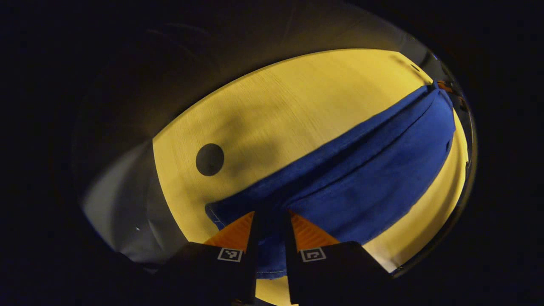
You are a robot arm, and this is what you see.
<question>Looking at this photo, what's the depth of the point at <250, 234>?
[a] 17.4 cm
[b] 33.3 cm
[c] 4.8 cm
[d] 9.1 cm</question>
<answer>d</answer>
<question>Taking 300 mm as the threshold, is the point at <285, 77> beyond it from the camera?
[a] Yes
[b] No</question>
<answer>b</answer>
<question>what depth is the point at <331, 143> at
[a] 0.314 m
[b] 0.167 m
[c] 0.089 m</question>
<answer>b</answer>
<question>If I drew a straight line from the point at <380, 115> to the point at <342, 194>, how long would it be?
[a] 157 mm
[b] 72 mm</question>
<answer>a</answer>
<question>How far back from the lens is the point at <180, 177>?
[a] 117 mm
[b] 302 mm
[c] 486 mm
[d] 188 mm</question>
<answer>d</answer>
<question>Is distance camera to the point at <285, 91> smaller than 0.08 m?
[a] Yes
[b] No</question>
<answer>b</answer>
